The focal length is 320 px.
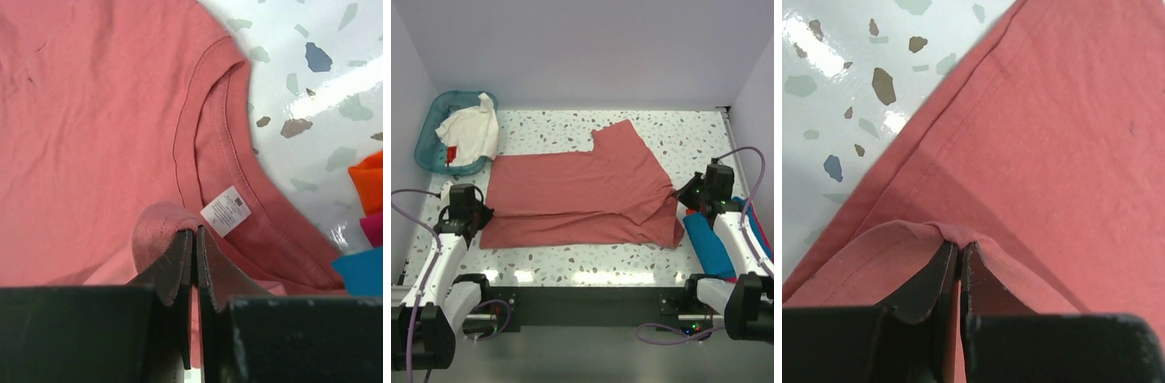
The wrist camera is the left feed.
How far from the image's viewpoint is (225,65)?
221mm

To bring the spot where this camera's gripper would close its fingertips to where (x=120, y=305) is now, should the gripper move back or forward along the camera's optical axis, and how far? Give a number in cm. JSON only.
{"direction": "back", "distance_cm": 11.6}

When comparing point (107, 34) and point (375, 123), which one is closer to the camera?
point (375, 123)

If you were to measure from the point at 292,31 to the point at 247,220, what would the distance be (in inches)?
5.12

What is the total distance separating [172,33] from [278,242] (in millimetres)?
177

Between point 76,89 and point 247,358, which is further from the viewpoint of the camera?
point 76,89

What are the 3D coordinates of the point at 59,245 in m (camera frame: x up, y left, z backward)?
(-0.064, 0.155, -0.370)

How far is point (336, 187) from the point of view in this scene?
20.2 cm

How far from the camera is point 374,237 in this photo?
0.170 meters

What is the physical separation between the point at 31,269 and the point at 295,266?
347 millimetres

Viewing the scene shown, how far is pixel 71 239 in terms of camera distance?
0.356 meters

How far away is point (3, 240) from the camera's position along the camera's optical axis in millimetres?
436

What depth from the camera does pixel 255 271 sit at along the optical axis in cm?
23.2

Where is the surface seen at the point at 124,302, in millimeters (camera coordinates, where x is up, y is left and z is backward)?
(-12, 7, -33)

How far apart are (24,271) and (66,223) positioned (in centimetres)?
13.1

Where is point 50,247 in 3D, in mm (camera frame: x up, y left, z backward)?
(-67, 170, -379)

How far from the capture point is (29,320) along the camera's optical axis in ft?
0.104

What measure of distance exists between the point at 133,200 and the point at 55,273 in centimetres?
17.0

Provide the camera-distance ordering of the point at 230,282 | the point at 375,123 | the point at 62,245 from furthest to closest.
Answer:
the point at 62,245
the point at 375,123
the point at 230,282

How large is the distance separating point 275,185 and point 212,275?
0.150m

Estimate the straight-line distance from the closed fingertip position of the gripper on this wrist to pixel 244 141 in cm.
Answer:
10.4

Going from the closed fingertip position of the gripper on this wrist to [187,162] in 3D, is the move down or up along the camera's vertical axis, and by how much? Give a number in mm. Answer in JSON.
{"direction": "up", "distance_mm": 44}

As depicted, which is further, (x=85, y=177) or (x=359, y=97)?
(x=85, y=177)

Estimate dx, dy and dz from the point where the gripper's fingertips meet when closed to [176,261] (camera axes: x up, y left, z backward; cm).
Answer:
(-0.2, 0.7, 5.1)

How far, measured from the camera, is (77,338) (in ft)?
0.100

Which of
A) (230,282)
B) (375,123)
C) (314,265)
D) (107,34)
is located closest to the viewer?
(230,282)

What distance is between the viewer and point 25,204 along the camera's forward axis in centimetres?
38.9
